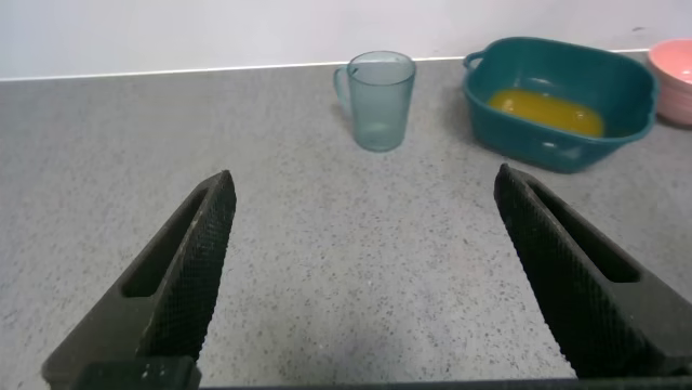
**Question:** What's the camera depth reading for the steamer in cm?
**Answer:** steamer not found

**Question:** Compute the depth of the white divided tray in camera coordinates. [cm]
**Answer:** no white divided tray visible

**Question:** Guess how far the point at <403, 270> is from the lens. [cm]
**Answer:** 36.1 cm

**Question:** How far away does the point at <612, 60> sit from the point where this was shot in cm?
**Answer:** 46.3 cm

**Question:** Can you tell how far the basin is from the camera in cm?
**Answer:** 51.1 cm

